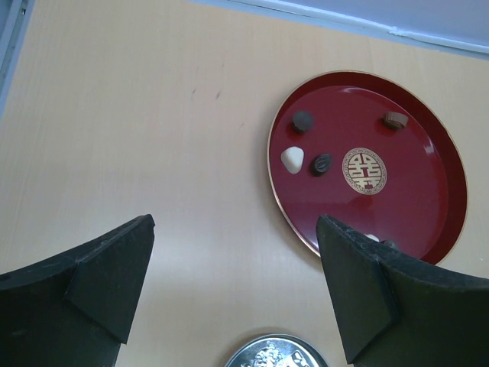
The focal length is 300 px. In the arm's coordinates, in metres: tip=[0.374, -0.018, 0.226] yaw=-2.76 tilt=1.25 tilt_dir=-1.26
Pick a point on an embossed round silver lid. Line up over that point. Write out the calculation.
Embossed round silver lid: at (273, 349)
Going straight down, the gripper lands at: (205, 263)
Error right in the image ~ 0.080 m
Error up in the image ~ -0.091 m
Image right, in the arm's axes = (cos(yaw), sin(yaw)) = (cos(-2.76), sin(-2.76)) = (-0.928, -0.372)
Image up, in the arm's axes = (-sin(yaw), cos(yaw)) = (0.372, -0.928)
Move = error right * image right + error up * image up = 0.080 * (-0.928, -0.372) + (-0.091) * (0.372, -0.928) = (-0.108, 0.055) m
Target = tip + move = (0.374, -0.018) + (-0.108, 0.055) = (0.266, 0.037) m
Length of the move = sqrt((-0.108)**2 + 0.055**2) = 0.121 m
Already lined up (within 0.02 m)? 0.121 >= 0.02, so no
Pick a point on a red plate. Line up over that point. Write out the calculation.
Red plate: at (394, 185)
Going straight down, the gripper lands at: (205, 263)
Error right in the image ~ 0.265 m
Error up in the image ~ 0.112 m
Image right, in the arm's axes = (cos(yaw), sin(yaw)) = (cos(-2.76), sin(-2.76)) = (-0.928, -0.372)
Image up, in the arm's axes = (-sin(yaw), cos(yaw)) = (0.372, -0.928)
Move = error right * image right + error up * image up = 0.265 * (-0.928, -0.372) + 0.112 * (0.372, -0.928) = (-0.204, -0.203) m
Target = tip + move = (0.374, -0.018) + (-0.204, -0.203) = (0.170, -0.221) m
Length of the move = sqrt((-0.204)**2 + (-0.203)**2) = 0.288 m
Already lined up (within 0.02 m)? 0.288 >= 0.02, so no
